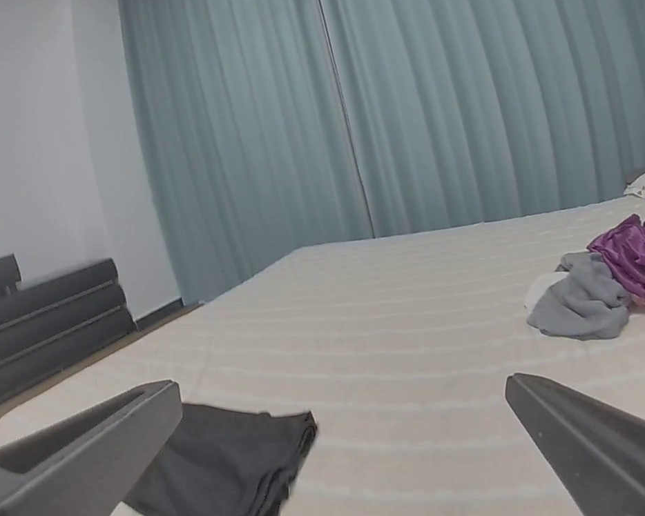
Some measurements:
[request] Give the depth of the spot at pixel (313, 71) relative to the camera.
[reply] 179.3cm
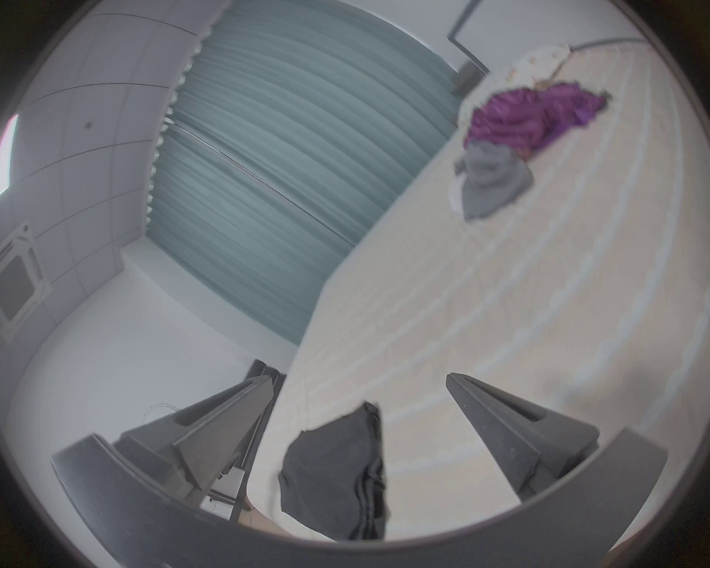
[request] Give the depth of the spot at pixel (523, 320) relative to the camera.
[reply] 17.4cm
